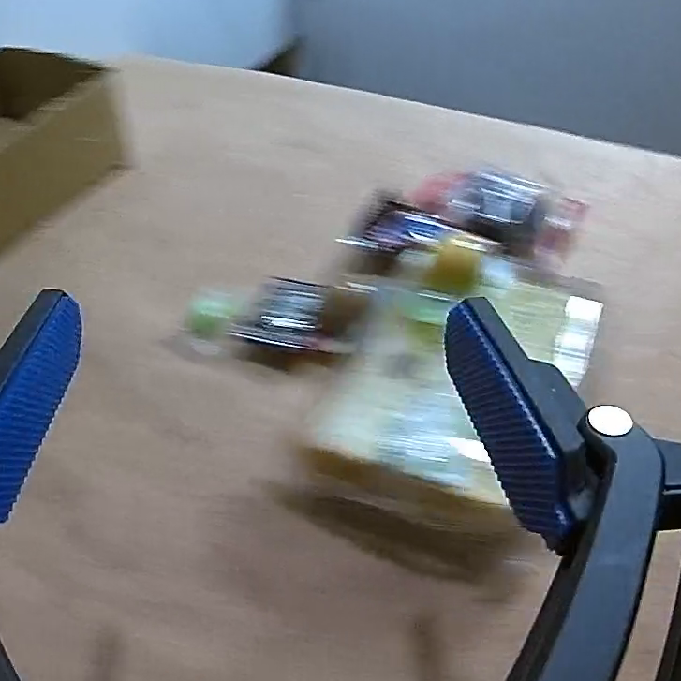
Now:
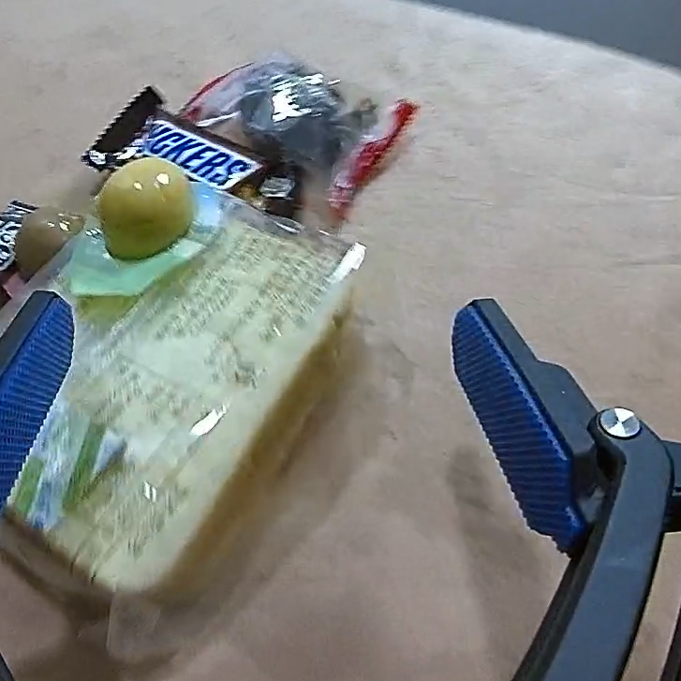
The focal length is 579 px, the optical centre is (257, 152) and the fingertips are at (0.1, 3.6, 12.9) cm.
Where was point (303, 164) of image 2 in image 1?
[520, 244]
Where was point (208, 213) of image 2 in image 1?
[493, 272]
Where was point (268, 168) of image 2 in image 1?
[504, 245]
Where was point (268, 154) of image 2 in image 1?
[495, 236]
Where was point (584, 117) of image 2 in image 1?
out of view
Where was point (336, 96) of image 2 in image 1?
[539, 195]
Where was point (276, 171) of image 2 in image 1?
[508, 249]
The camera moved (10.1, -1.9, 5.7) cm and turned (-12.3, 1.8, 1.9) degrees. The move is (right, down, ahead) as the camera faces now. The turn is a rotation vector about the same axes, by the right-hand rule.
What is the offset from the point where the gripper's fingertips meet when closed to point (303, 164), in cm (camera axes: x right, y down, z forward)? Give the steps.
Match in image 1: (520, 244)
Lens distortion: too large to triangulate
Estimated depth ~ 19.7 cm
Right of the camera = (x - centre x) * depth / focal length = (303 - 257) * 19.7 / 579 = 1.6 cm
Down from the camera = (y - centre y) * depth / focal length = (164 - 152) * 19.7 / 579 = 0.4 cm
From the fingertips = (right, down, depth) - fingertips = (1.6, 0.4, 19.7) - (0.1, 3.6, 12.9) = (1.5, -3.2, 6.8) cm
Between the fingers? no
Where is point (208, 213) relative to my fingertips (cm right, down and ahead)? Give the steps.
Match in image 1: (493, 272)
Lens distortion: too large to triangulate
Estimated depth ~ 15.6 cm
Right of the camera = (x - centre x) * depth / focal length = (208 - 257) * 15.6 / 579 = -1.3 cm
Down from the camera = (y - centre y) * depth / focal length = (213 - 152) * 15.6 / 579 = 1.6 cm
From the fingertips = (right, down, depth) - fingertips = (-1.3, 1.6, 15.6) - (0.1, 3.6, 12.9) = (-1.4, -2.0, 2.7) cm
Between the fingers? no
